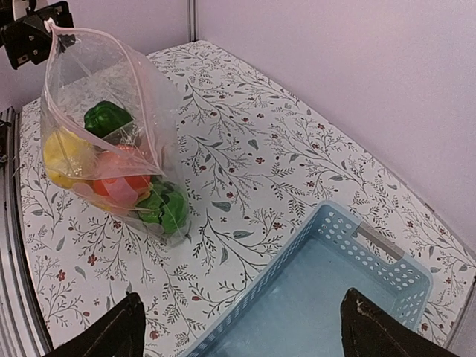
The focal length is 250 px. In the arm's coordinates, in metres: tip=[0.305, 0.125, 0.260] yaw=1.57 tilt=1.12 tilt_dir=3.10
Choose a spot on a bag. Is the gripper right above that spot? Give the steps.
Bag: pixel (109, 105)
Where the gripper would land: (228, 336)
Offset right in the image ≈ -0.161 m
Offset up in the image ≈ 0.242 m
Image right, in the arm's axes = (cos(yaw), sin(yaw)) = (cos(1.57), sin(1.57)) = (0.001, 1.000)
Image up, in the arm's axes = (-sin(yaw), cos(yaw)) = (-1.000, 0.001)
Move = offset right × image right + offset up × image up = -0.161 × (0.001, 1.000) + 0.242 × (-1.000, 0.001) = (-0.242, -0.161) m
Target = tip + move = (0.305, 0.125) + (-0.242, -0.161) = (0.063, -0.036) m
Length of the move = √((-0.242)² + (-0.161)²) = 0.291 m
Lined up (within 0.02 m)? 0.291 ≥ 0.02, so no
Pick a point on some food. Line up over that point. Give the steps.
Food: pixel (68, 155)
Where the gripper would land: (228, 336)
Offset right in the image ≈ -0.171 m
Offset up in the image ≈ 0.142 m
Image right, in the arm's axes = (cos(yaw), sin(yaw)) = (cos(1.57), sin(1.57)) = (0.001, 1.000)
Image up, in the arm's axes = (-sin(yaw), cos(yaw)) = (-1.000, 0.001)
Move = offset right × image right + offset up × image up = -0.171 × (0.001, 1.000) + 0.142 × (-1.000, 0.001) = (-0.142, -0.171) m
Target = tip + move = (0.305, 0.125) + (-0.142, -0.171) = (0.163, -0.046) m
Length of the move = √((-0.142)² + (-0.171)²) = 0.222 m
Lined up already (within 0.02 m)? 0.222 ≥ 0.02, so no
